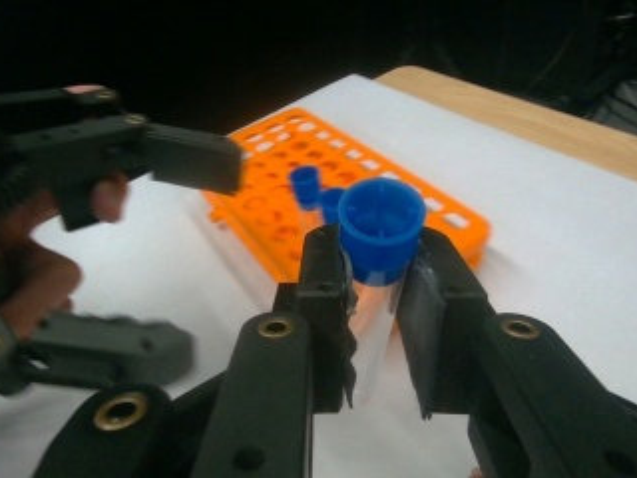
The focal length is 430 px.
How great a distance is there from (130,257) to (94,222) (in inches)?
8.16

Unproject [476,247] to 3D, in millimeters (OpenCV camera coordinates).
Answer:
(101, 6, 272)

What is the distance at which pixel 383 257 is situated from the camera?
0.238 ft

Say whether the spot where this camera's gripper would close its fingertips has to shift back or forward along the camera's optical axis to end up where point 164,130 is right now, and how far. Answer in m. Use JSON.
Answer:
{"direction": "forward", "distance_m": 0.068}

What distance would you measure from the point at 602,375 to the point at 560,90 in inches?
58.06

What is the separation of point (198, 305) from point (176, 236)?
0.296 ft

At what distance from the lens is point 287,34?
1.152 m

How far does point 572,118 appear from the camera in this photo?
0.454 meters

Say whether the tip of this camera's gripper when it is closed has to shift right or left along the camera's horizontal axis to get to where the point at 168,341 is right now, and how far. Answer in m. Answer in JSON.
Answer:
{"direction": "left", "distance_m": 0.052}

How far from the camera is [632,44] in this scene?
1512 millimetres

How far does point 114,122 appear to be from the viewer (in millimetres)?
174

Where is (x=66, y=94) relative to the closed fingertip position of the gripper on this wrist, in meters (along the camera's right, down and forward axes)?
(-0.115, -0.066, 0.068)

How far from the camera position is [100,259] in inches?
15.06

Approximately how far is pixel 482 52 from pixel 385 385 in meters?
1.465

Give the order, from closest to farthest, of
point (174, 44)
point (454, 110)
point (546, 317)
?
point (546, 317) → point (454, 110) → point (174, 44)

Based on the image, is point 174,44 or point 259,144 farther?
point 174,44

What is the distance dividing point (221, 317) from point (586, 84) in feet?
5.252

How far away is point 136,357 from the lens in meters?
0.111

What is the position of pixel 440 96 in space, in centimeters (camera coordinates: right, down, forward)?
(15.3, -17.7, 53.3)

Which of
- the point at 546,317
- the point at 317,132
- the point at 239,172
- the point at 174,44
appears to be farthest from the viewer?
the point at 174,44

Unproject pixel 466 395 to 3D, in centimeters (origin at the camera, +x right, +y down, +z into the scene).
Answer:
(2.6, 2.7, 7.5)

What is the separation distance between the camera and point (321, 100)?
535 mm

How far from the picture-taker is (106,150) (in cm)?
16.9

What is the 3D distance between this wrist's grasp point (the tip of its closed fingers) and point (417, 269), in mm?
35

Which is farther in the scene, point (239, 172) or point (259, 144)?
point (259, 144)

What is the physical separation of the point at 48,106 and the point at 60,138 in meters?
0.027

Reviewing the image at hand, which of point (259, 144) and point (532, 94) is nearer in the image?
point (259, 144)
